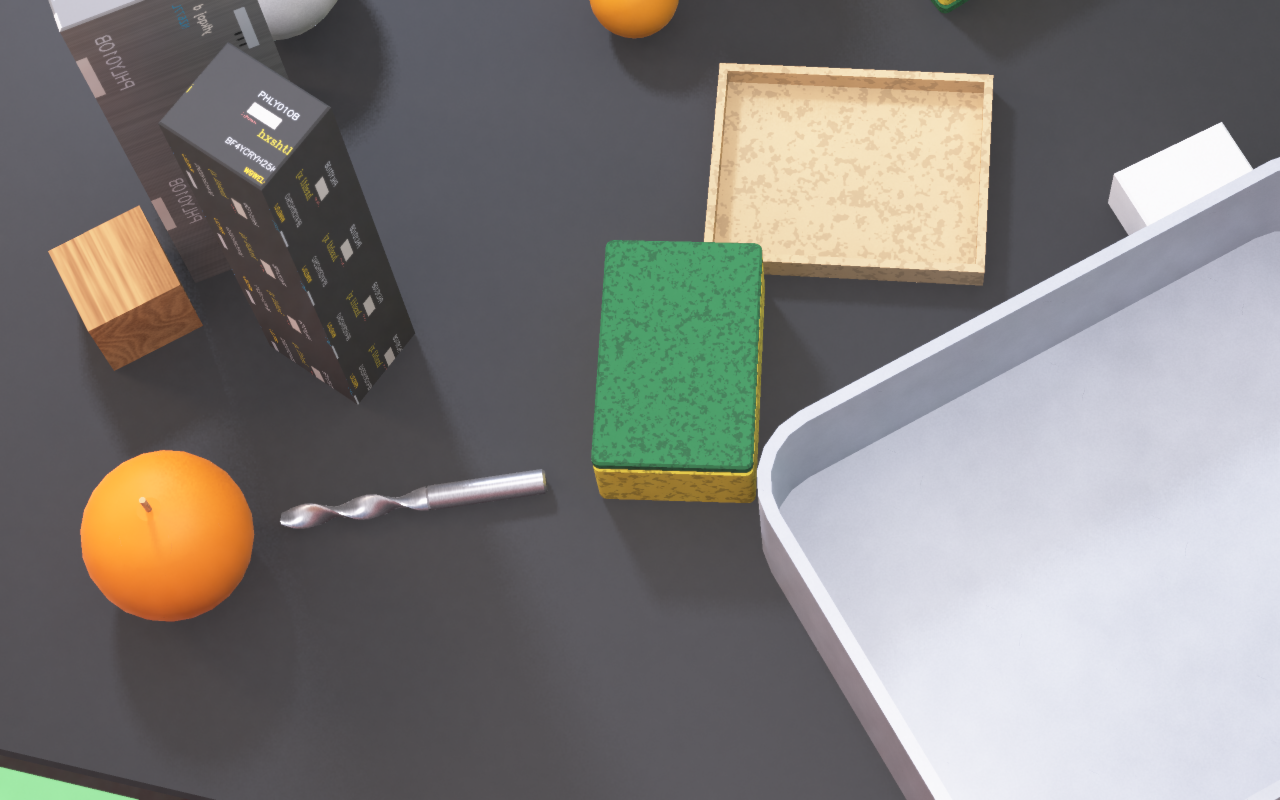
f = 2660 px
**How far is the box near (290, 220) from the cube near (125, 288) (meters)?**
I'd say 0.156 m.

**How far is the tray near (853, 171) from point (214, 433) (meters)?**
I'd say 0.285 m.

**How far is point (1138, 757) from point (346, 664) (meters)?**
I'd say 0.308 m.

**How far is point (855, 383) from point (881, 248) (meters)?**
I'd say 0.105 m.

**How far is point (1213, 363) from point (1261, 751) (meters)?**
I'd say 0.159 m.

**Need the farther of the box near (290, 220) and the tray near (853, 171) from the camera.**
It's the tray.

